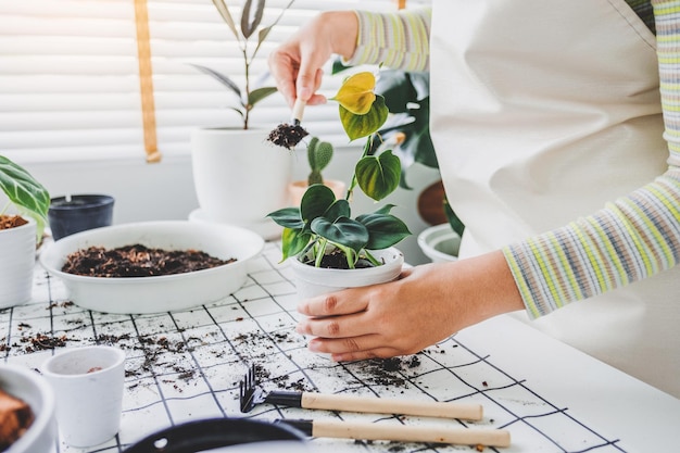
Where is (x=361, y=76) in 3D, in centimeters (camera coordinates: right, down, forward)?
(3, -18, 68)

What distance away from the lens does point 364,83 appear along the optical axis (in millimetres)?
677

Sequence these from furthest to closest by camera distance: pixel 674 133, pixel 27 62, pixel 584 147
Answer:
pixel 27 62 > pixel 584 147 > pixel 674 133

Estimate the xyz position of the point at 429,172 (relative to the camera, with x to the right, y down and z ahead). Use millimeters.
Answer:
(277, -168, 1746)

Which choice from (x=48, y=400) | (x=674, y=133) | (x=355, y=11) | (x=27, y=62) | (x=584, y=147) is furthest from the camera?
(x=27, y=62)

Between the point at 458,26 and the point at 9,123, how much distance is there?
1028 mm

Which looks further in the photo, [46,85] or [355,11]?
[46,85]

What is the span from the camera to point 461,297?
667mm

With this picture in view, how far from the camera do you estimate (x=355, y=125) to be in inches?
27.7

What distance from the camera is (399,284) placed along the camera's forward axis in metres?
0.68

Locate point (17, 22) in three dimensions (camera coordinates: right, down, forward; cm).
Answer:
(-71, -45, 125)

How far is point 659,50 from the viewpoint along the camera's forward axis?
66cm

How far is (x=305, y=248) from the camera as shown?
0.74 m

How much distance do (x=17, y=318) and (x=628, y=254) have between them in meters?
0.82

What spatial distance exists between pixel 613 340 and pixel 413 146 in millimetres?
712

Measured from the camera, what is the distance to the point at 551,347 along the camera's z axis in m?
0.76

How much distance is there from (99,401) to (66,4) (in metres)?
1.08

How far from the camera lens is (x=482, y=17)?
0.80 meters

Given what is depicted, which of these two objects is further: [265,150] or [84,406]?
[265,150]

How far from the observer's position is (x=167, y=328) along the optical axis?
801 mm

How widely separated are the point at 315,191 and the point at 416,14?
0.58m

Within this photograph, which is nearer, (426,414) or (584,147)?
(426,414)

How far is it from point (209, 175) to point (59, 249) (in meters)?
0.36
